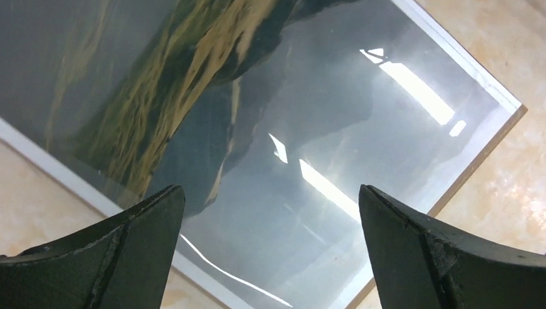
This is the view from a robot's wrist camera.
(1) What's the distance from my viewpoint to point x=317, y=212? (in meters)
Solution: About 0.264 meters.
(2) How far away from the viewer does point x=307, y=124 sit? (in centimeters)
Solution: About 25.6 centimeters.
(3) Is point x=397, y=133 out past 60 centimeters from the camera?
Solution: Nope.
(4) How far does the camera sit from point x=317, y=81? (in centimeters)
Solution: About 25.3 centimeters.
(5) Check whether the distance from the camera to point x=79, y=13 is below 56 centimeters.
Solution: Yep.
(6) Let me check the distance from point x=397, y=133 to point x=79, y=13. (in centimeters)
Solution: About 27.5 centimeters.
